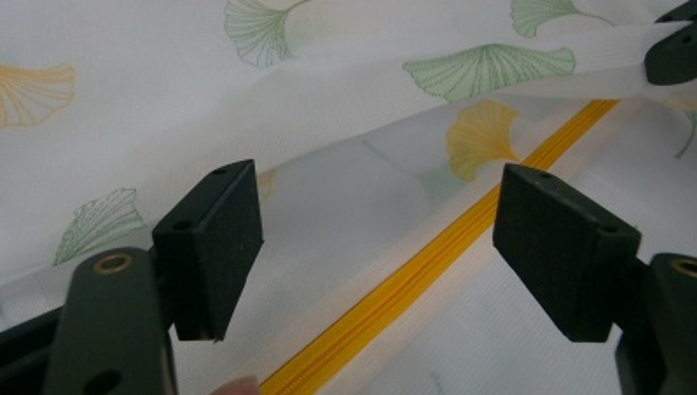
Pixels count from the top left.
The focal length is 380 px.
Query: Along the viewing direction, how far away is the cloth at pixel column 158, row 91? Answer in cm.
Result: It's 18.1 cm away.
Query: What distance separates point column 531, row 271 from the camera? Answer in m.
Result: Approximately 0.090 m.
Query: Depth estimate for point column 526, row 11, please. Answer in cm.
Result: I'd estimate 24.0 cm.
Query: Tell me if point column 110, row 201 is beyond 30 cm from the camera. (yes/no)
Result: no
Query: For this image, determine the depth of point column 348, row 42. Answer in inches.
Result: Looks like 8.3 in.
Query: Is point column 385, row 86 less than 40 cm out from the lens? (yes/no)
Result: yes
